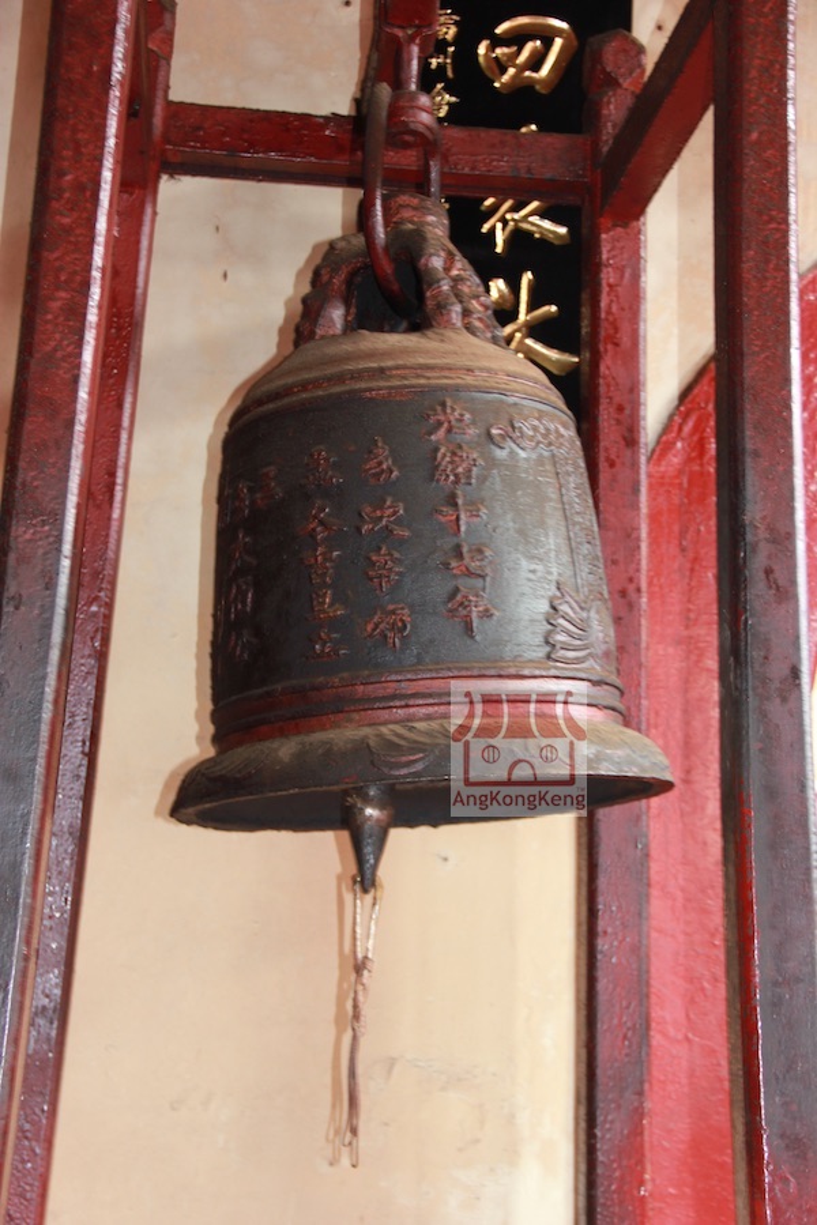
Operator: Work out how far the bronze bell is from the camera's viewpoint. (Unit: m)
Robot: Depth: 1.68 metres.
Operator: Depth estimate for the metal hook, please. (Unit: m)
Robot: 1.83 metres or so.
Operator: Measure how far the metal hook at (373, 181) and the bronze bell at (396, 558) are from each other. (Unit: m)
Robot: Around 0.41 metres, point to point.
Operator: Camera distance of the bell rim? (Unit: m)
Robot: Somewhere near 1.57 metres.
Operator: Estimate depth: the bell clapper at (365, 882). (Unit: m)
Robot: About 1.75 metres.
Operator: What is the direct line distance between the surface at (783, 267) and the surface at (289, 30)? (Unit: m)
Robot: About 0.98 metres.
